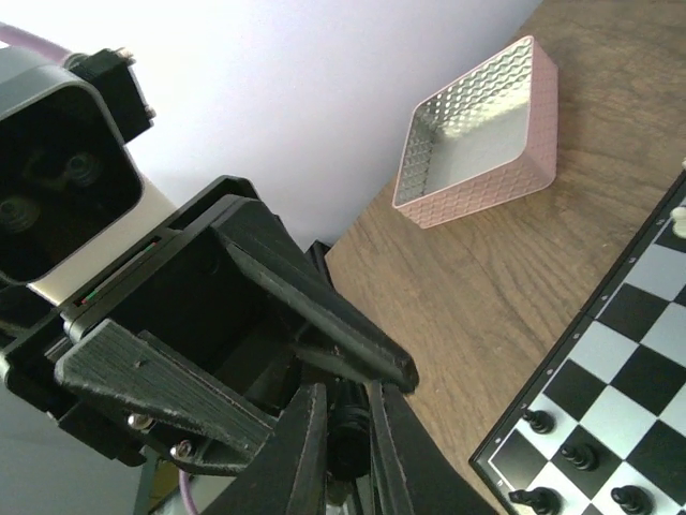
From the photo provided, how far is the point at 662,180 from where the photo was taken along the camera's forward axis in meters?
0.313

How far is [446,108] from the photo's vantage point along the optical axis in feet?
1.806

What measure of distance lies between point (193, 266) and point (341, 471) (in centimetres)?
7.9

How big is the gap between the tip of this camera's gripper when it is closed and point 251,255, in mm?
57

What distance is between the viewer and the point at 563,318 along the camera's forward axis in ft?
1.070

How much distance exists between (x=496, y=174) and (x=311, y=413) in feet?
1.205

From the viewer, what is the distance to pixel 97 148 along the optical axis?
0.104m

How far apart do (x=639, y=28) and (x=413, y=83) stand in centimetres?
29.4

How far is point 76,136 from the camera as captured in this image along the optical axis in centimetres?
9.9

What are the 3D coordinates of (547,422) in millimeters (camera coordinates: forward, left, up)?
(280, -140, -111)

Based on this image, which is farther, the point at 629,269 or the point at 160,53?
the point at 160,53

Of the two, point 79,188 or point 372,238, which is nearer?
point 79,188

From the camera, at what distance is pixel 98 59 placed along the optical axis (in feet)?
0.359

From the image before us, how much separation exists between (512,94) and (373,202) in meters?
0.238

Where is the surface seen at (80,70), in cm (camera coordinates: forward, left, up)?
(10.7, 6.7, 4.8)

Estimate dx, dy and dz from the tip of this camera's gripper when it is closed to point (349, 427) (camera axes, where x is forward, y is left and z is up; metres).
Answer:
(0.010, -0.001, -0.008)

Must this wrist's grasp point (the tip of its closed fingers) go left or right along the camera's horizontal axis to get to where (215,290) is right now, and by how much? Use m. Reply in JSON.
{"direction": "left", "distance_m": 0.046}

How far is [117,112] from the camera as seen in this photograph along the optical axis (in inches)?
4.55

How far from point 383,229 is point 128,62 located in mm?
487

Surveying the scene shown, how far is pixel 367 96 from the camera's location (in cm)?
62.2

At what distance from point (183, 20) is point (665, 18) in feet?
1.705

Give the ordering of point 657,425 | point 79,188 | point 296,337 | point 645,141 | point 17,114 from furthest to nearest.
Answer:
point 645,141
point 657,425
point 296,337
point 79,188
point 17,114

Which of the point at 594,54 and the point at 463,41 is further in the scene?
the point at 463,41

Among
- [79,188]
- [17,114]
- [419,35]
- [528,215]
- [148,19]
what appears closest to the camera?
[17,114]

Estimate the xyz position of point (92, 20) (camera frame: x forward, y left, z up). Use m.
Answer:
(0.503, 0.302, 0.287)

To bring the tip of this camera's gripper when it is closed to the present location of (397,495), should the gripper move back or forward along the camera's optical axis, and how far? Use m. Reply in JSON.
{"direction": "back", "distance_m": 0.040}

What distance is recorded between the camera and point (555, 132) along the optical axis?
411mm
